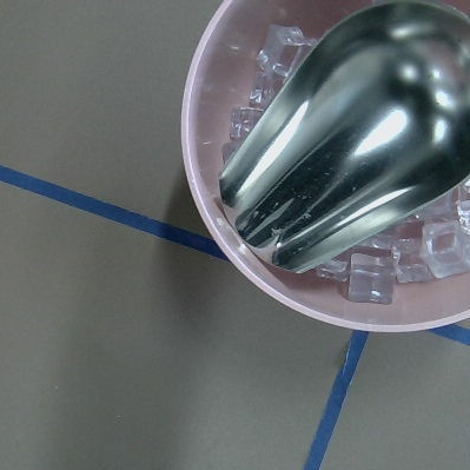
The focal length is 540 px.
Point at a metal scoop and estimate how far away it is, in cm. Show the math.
Pixel: (385, 117)
Edges: (311, 52), (464, 180)
Span in pixels = √((464 − 311)² + (180 − 52)²) = 199 px
True span ≈ 9.9 cm
Depth = focal length × true span ÷ span in pixels = 540 × 9.9 ÷ 199 = 26.9 cm
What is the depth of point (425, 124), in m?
0.272
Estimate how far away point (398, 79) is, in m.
0.272
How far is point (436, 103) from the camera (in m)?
0.269
